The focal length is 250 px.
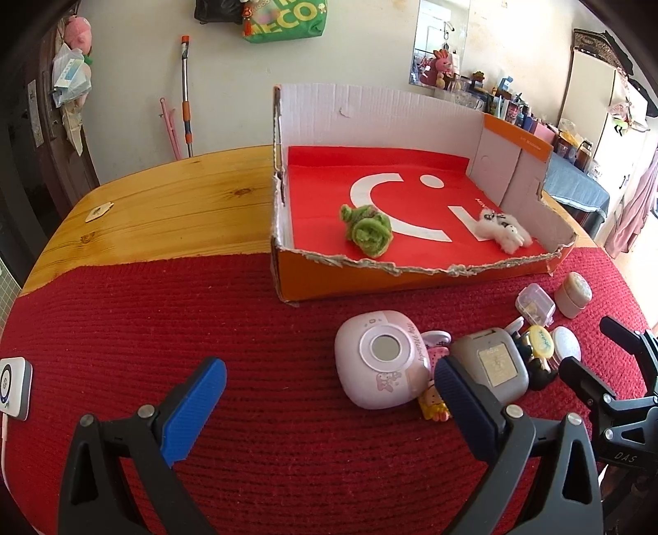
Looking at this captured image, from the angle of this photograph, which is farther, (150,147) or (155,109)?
(150,147)

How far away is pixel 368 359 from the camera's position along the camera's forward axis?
0.111 metres

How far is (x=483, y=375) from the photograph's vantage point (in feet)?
0.359

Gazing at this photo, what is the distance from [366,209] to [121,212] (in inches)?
12.29

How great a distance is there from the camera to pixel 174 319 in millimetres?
144

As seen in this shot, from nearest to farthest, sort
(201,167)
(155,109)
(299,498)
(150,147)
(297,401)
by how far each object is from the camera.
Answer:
(299,498) < (297,401) < (201,167) < (155,109) < (150,147)

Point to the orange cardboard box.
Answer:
(411, 282)

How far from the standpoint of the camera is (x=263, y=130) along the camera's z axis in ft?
3.361

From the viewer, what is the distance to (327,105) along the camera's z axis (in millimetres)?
232

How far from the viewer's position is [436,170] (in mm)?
304

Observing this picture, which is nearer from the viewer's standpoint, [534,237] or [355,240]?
[355,240]

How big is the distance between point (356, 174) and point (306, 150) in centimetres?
6.6

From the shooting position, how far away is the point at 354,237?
0.537ft

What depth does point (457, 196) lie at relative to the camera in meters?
0.269

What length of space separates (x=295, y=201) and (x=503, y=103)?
139.1cm

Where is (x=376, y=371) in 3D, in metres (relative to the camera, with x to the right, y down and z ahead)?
(0.021, 0.039, 0.107)

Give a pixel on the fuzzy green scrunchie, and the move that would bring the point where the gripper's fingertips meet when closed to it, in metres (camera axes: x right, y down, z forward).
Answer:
[367,230], offset (0.025, -0.071, 0.030)

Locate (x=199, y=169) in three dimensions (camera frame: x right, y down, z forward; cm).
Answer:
(-19.1, -17.0, 30.7)

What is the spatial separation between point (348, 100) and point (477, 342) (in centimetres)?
27.4
